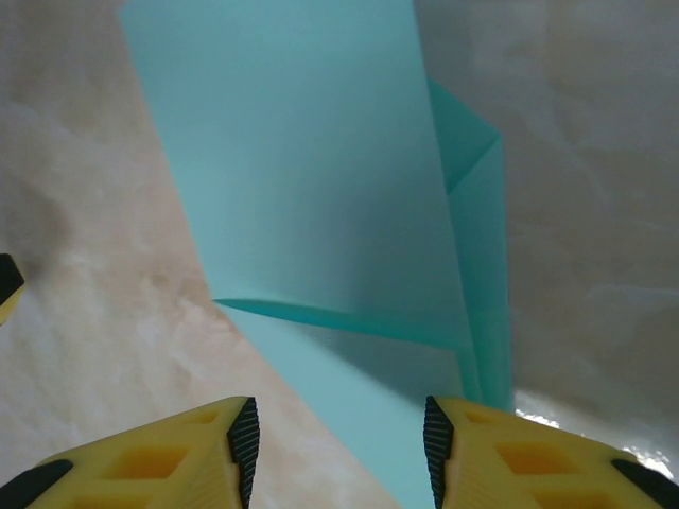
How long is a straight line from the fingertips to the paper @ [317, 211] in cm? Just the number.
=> 5.2
